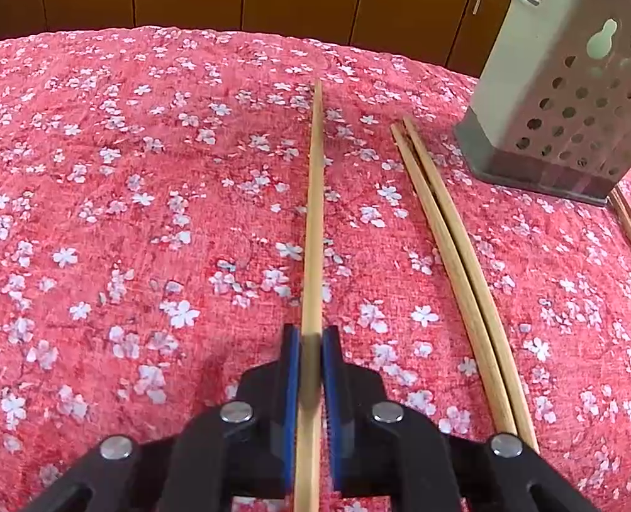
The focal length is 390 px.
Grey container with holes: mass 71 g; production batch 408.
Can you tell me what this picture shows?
A black gripper is holding or reaching around a light wooden stick above a red cloth with a pale flower pattern, with two more sticks and a grey container with holes to the right.
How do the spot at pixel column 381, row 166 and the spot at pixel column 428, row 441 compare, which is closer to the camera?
Should be the spot at pixel column 428, row 441.
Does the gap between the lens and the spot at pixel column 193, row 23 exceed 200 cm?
nope
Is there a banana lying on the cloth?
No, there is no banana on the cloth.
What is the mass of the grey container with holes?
71 g
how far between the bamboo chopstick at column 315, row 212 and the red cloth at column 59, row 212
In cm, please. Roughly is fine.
Close to 11 cm.
